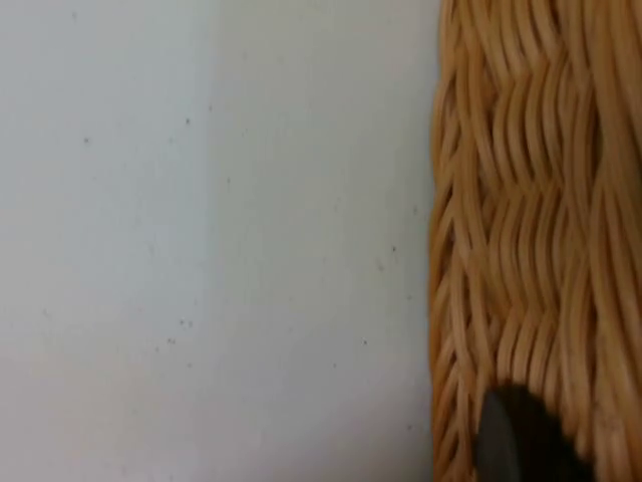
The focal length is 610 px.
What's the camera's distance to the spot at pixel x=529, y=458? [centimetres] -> 9 cm
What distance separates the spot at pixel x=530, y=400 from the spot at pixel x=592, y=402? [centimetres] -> 1 cm
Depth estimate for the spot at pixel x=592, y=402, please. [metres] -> 0.10 m
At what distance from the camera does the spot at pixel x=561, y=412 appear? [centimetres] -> 10 cm
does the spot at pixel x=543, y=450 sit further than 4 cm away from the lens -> yes
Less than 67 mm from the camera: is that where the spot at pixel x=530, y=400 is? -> no
